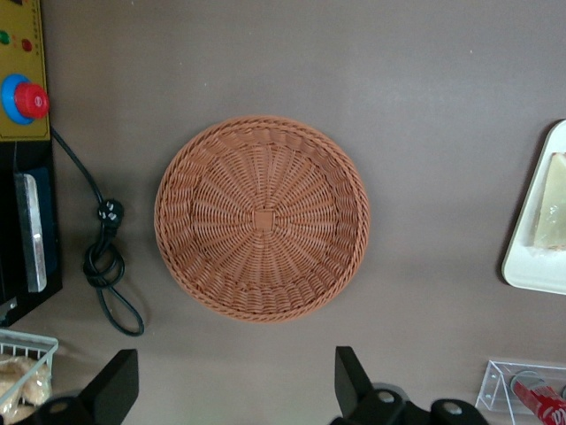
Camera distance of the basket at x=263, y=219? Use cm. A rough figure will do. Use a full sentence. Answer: The basket at x=263, y=219 appears at a camera distance of 51 centimeters.
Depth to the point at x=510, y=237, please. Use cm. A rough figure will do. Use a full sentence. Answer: Relative to the camera, the point at x=510, y=237 sits at a depth of 54 centimeters.
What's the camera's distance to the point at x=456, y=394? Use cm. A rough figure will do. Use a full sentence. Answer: The distance between the lens and the point at x=456, y=394 is 59 centimeters.
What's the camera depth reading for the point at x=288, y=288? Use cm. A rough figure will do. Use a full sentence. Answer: Looking through the camera, the point at x=288, y=288 is about 52 centimeters away.
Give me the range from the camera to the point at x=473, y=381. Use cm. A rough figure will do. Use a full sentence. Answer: The picture puts the point at x=473, y=381 at a depth of 59 centimeters.
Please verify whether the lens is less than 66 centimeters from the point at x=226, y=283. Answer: Yes.
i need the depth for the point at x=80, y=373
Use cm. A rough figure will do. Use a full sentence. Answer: Looking through the camera, the point at x=80, y=373 is about 57 centimeters away.
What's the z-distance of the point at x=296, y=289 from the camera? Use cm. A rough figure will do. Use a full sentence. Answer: The camera is separated from the point at x=296, y=289 by 52 centimeters.
